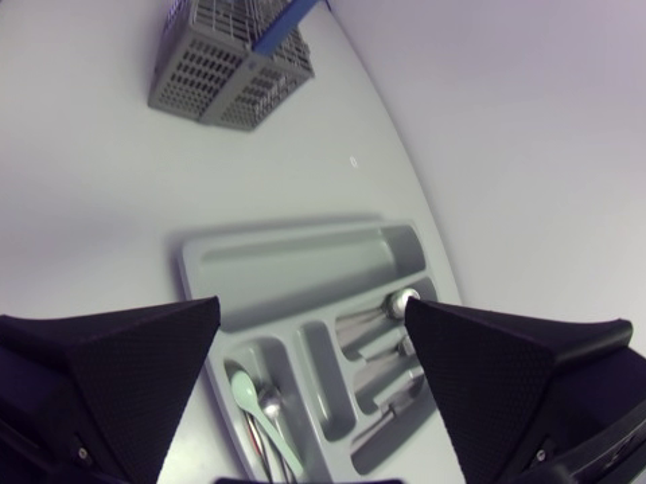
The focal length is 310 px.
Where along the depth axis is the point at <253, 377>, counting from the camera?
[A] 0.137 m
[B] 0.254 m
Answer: [B] 0.254 m
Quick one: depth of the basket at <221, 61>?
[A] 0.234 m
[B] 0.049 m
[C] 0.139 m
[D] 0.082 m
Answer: [A] 0.234 m
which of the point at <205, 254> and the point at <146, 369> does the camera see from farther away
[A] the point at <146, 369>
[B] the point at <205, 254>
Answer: [B] the point at <205, 254>
